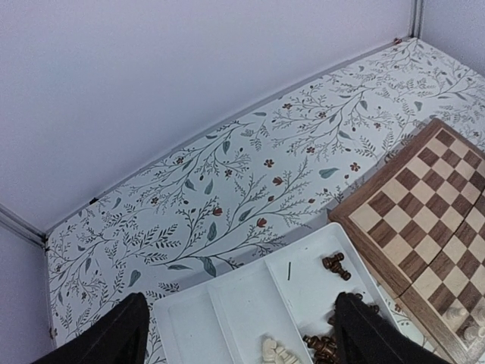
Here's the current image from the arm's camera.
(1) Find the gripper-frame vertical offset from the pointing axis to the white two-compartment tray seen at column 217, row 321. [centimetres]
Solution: down by 21.0 centimeters
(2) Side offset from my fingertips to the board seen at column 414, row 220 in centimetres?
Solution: right by 22.8 centimeters
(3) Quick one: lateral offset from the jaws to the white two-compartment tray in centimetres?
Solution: left by 3.0 centimeters
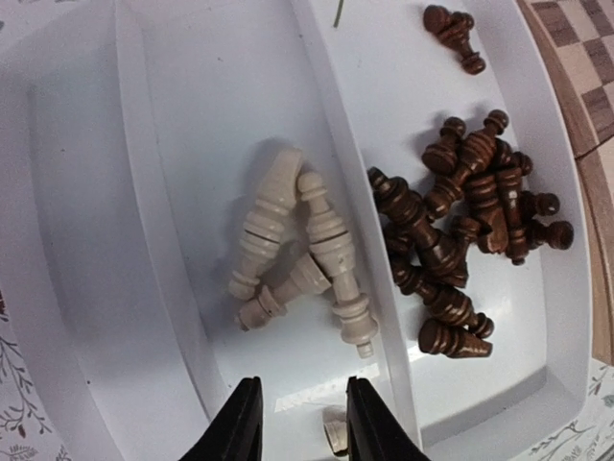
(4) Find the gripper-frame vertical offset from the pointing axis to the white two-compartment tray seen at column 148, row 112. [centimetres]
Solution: up by 7.7 centimeters
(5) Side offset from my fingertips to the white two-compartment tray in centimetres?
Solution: left by 7.2 centimeters
